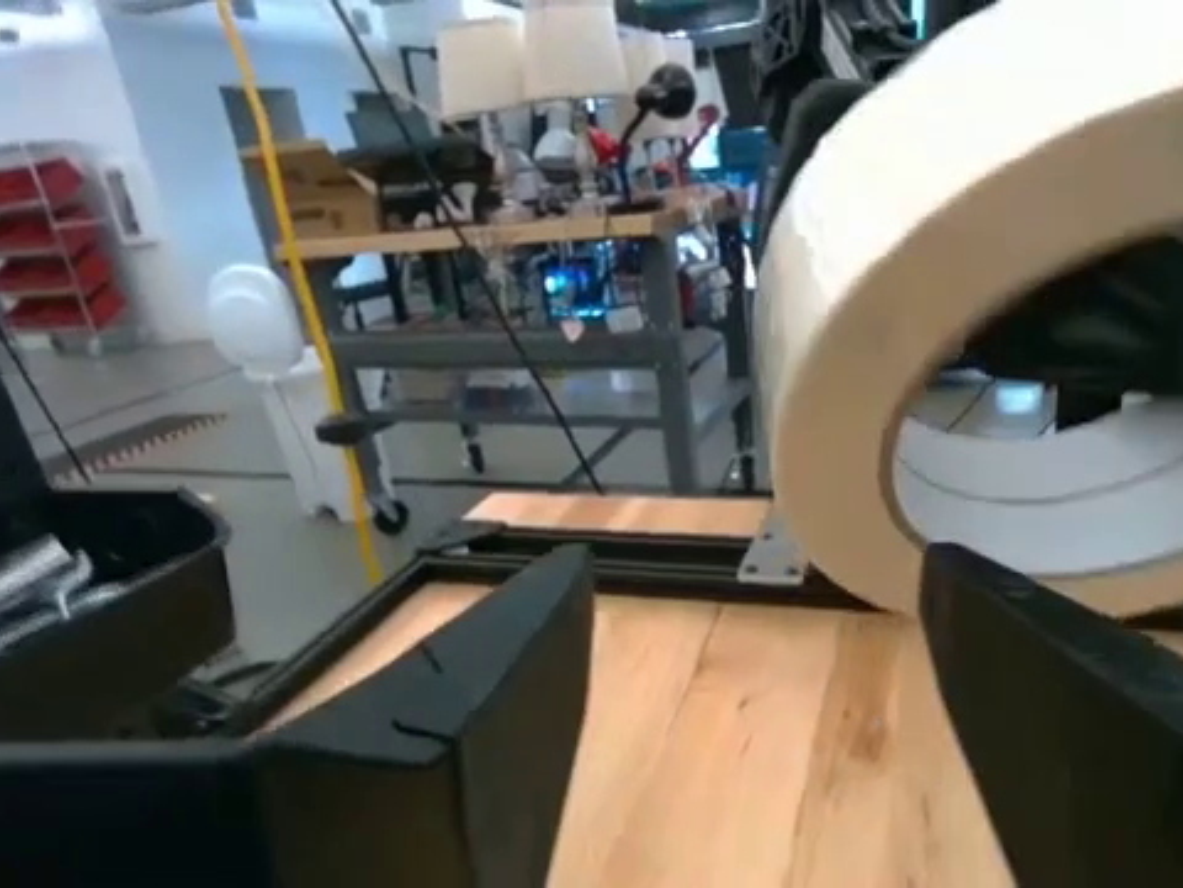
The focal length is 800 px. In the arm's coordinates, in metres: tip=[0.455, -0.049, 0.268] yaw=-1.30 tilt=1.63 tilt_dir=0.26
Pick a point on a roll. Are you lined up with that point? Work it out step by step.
Roll: pixel (1088, 127)
Where the gripper would land, going straight down: below the image
Gap right in the image ≈ 0.039 m
Gap up in the image ≈ -0.006 m (measured in the arm's xy plane; from this camera angle, the point appears above the landing spot)
Image right, in the arm's axes = (cos(yaw), sin(yaw)) = (cos(-1.30), sin(-1.30)) = (0.267, -0.964)
Image up, in the arm's axes = (-sin(yaw), cos(yaw)) = (0.964, 0.267)
Move = gap right × image right + gap up × image up = 0.039 × (0.267, -0.964) + (-0.006) × (0.964, 0.267) = (0.005, -0.039) m
New position = tip + move = (0.455, -0.049) + (0.005, -0.039) = (0.460, -0.088) m
Length of the move = √(0.005² + (-0.039)²) = 0.039 m
Lined up (within 0.02 m)? 0.039 ≥ 0.02, so no
